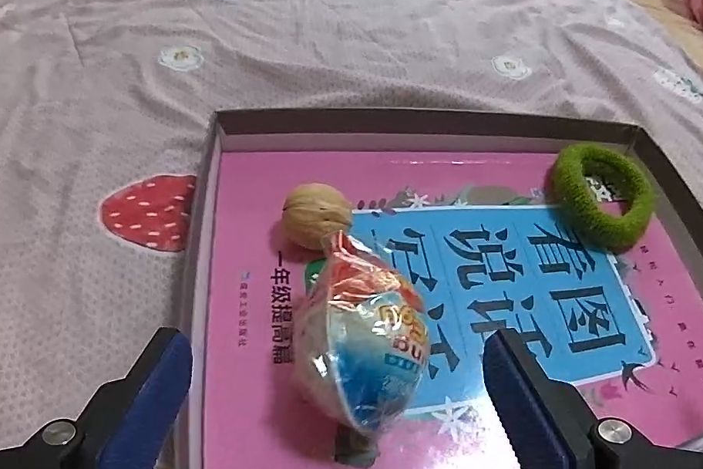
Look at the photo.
### With respect to the wrapped snack ball at pixel [361, 348], is the shallow grey box at pixel [200, 267] on the right or the left as seen in the photo?
left

### For the shallow grey box at pixel [200, 267], the stationary target, which direction must the walnut at pixel [317, 214] be moved horizontally in the image?
left

### In the wrist camera image, which vertical direction is the walnut at pixel [317, 214] from the wrapped snack ball at pixel [361, 348]? Reply with down or up.
up

### To bring the wrapped snack ball at pixel [361, 348] over to the shallow grey box at pixel [200, 267], does the robot need to move it down or up in the image?
up

